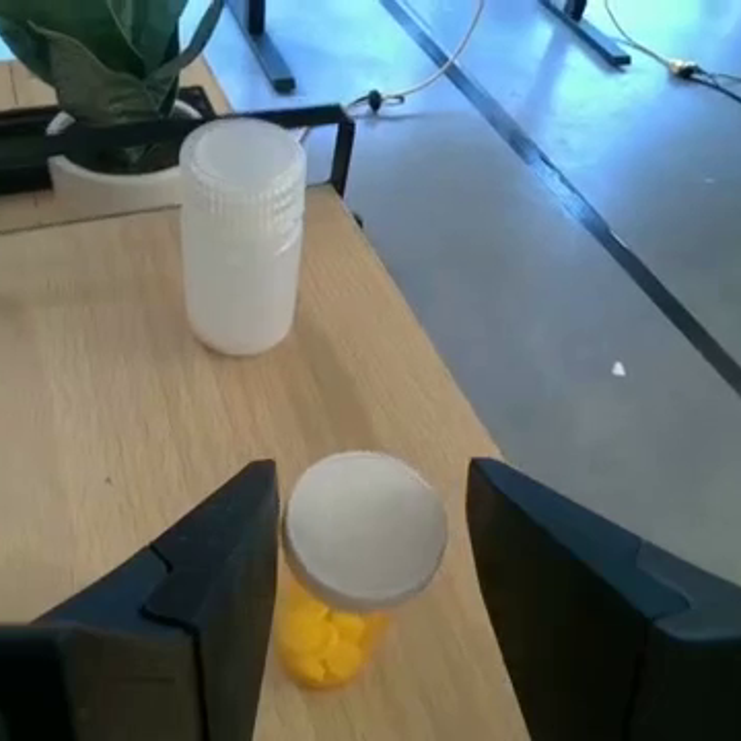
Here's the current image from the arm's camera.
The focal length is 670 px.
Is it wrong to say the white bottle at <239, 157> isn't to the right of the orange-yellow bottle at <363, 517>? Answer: No
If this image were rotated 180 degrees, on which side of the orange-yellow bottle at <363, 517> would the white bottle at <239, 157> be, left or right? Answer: Right
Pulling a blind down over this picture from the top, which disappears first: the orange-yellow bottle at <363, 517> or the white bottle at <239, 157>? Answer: The white bottle
